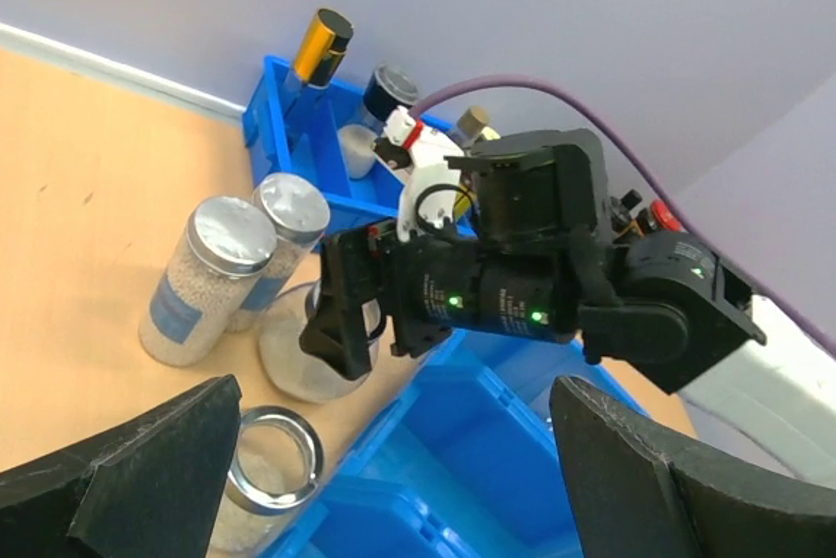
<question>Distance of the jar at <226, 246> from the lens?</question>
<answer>Roughly 14.4 inches.</answer>
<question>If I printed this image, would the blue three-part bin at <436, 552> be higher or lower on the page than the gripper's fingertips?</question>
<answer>Lower.</answer>
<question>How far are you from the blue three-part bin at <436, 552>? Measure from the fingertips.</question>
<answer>Roughly 10.7 inches.</answer>
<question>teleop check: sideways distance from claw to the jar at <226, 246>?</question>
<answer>4.5 inches to the left.</answer>
